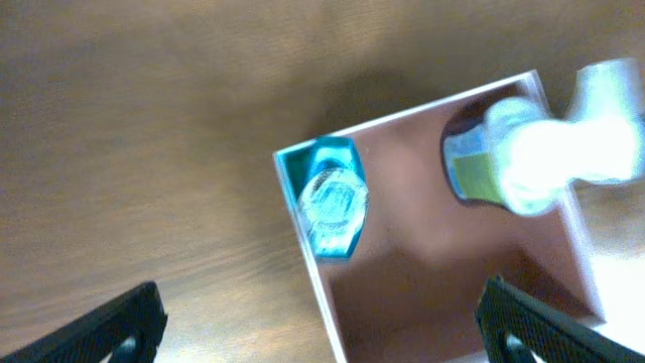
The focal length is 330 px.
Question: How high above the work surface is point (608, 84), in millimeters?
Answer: Its height is 170 millimetres.

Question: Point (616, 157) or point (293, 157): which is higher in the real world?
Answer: It's point (616, 157).

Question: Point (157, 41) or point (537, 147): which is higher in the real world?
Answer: It's point (537, 147).

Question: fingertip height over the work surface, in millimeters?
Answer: The drop is 236 millimetres.

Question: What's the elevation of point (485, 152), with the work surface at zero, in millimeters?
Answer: It's 96 millimetres up.

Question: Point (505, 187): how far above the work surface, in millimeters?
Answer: Its height is 103 millimetres.

